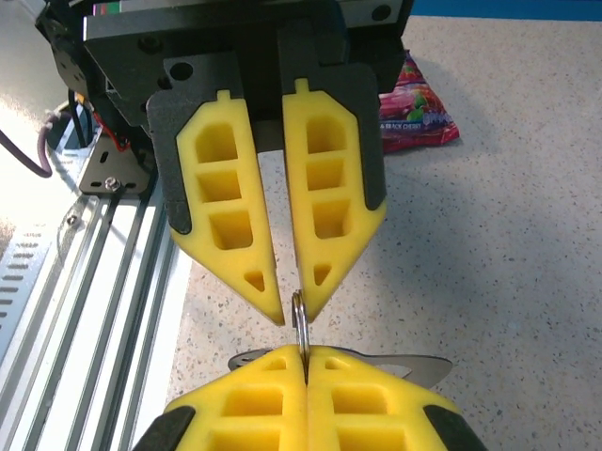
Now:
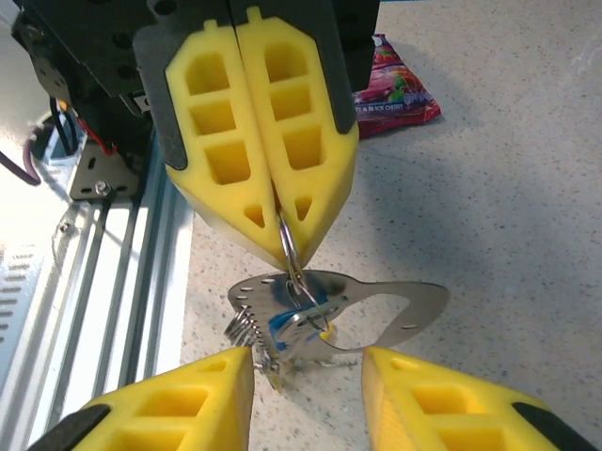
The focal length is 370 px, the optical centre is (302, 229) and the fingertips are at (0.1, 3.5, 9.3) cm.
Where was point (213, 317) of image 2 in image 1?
[210, 325]
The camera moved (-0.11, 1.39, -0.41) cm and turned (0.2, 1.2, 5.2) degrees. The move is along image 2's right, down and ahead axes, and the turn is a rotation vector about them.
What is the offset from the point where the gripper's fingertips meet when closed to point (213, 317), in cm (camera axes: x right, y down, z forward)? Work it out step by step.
Match in image 1: (210, 325)
Lens distortion: small
Without the rotation = (210, 325) rotated by (-0.2, -1.2, -5.2) degrees = (211, 335)
Shift in y = 335 - 317 = 18 px
Pixels from centre = 335 - 229 = 106 px
Depth = (focal length × move down - pixels from centre × move ahead) / shift = (370 × 1.39 - 106 × (-0.41)) / 18 = (514.3 - (-43.46)) / 18 = 557.76 / 18 = 31.0 cm
Right of the camera = (x - centre x) × depth / focal length = (213 - 302) × 31.0 / 370 = -7.5 cm
Down from the camera = (y - centre y) × depth / focal length = (317 - 229) × 31.0 / 370 = 7.4 cm
From the fingertips = (right, down, depth) - fingertips = (-7.5, 7.4, 31.0) - (0.1, 3.5, 9.3) = (-7.6, 3.9, 21.7) cm
Is that point where the fingertips would close? no
